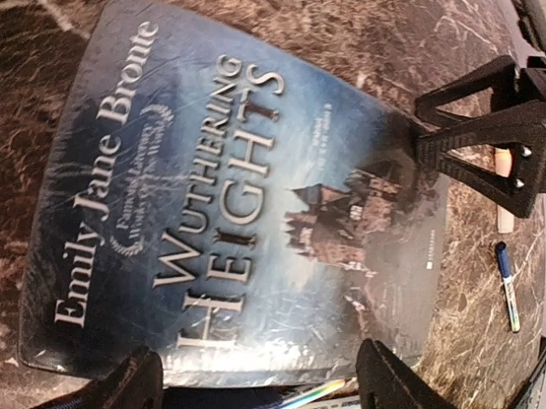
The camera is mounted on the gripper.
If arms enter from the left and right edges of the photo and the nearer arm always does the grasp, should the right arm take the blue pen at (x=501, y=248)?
Yes.
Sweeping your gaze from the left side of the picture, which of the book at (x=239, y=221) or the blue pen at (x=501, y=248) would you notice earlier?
The book.
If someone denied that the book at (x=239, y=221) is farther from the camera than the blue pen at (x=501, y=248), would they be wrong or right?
Right.
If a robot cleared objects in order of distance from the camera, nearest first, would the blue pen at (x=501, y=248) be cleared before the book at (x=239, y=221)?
No.
